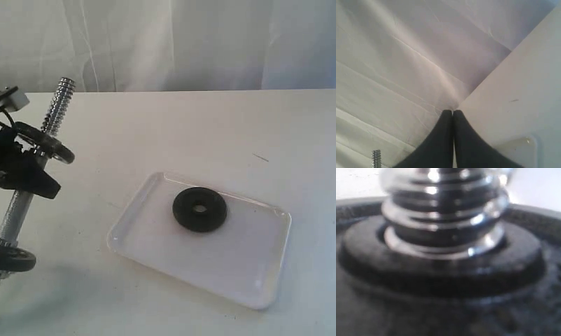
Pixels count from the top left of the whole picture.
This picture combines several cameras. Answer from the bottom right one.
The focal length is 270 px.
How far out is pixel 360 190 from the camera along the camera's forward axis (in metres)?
0.23

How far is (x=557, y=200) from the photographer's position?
34.3cm

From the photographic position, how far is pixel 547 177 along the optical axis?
0.34 metres

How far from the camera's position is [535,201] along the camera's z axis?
324 mm

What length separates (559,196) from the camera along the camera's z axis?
34.6cm

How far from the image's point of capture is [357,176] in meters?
0.23

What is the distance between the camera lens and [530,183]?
327 mm
